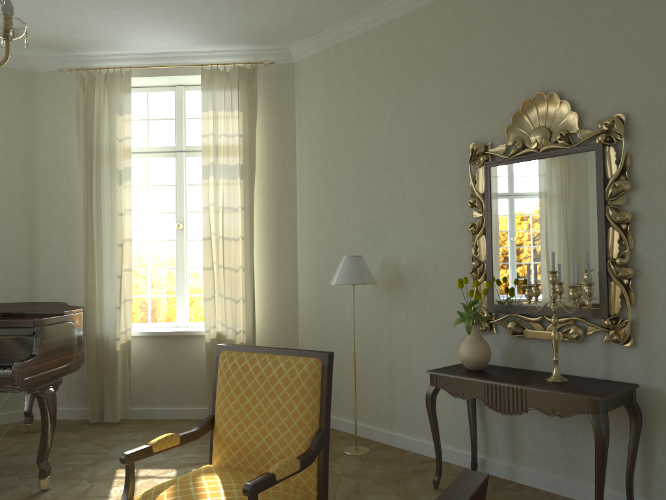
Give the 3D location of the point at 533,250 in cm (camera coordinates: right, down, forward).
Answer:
(131, 1, 376)

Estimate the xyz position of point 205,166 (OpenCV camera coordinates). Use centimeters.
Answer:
(-123, -80, 555)

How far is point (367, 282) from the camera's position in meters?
4.48

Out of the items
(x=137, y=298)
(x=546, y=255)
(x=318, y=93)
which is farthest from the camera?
(x=137, y=298)

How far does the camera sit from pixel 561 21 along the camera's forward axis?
3.68m

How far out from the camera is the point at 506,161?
3.90 m

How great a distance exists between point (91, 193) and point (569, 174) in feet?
14.2

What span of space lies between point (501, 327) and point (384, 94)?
2149mm

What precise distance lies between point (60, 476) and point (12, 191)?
2.96 m

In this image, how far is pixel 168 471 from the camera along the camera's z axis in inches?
165

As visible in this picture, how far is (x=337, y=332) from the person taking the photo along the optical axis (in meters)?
5.22

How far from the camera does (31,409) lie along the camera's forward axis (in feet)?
17.3

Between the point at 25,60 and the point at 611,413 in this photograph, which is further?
the point at 25,60

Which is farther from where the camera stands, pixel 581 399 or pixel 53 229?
pixel 53 229

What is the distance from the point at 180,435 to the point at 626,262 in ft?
8.54

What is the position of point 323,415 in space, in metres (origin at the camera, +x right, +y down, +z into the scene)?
(-0.04, 0.71, 2.49)

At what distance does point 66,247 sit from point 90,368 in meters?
1.23

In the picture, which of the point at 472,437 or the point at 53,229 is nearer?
the point at 472,437

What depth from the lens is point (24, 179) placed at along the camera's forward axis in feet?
18.9

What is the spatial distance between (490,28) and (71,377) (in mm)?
4955

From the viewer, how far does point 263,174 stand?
5.70m

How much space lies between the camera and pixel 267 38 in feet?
17.7

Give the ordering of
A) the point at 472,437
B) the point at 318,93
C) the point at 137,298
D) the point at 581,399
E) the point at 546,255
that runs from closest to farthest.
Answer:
the point at 581,399 < the point at 546,255 < the point at 472,437 < the point at 318,93 < the point at 137,298
